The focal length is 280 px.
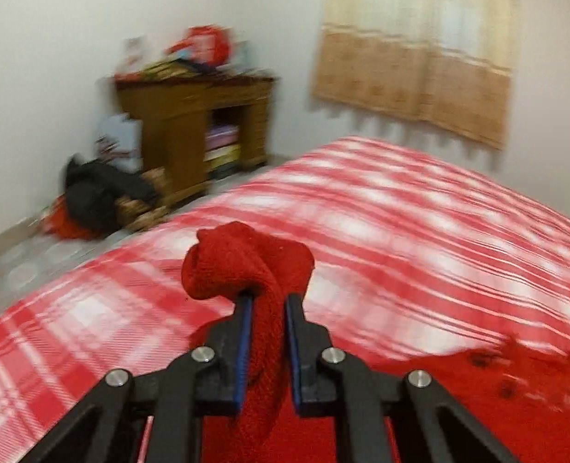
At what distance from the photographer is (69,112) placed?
1.139m

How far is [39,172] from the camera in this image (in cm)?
109.5

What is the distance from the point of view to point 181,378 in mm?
61

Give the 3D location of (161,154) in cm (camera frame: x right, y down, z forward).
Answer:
(-65.9, -41.7, 137.3)

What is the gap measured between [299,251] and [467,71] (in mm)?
2023

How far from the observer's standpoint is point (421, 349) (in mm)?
248

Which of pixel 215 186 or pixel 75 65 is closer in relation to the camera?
pixel 75 65

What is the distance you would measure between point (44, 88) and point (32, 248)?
86.8cm

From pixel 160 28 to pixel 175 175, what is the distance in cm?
110.5

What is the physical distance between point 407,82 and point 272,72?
3.472 feet

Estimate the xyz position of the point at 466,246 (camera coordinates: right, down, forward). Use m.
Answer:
(0.337, 0.027, 0.444)

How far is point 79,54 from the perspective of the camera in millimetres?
1028

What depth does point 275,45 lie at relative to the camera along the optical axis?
6.214 ft

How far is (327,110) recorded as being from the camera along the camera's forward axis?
1.976 m

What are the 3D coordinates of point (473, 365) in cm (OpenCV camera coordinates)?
(20.3, 14.1, 22.6)

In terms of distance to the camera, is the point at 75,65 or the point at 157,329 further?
the point at 75,65

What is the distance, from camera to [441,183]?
0.756m

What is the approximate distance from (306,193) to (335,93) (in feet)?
5.428

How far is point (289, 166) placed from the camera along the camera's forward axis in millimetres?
666

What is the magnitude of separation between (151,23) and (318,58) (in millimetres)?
1211

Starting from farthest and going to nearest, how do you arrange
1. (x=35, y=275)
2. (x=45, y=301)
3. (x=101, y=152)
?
(x=101, y=152) → (x=35, y=275) → (x=45, y=301)

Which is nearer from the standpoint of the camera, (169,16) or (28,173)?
(28,173)

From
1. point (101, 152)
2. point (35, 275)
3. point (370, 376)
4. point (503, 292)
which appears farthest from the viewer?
point (101, 152)
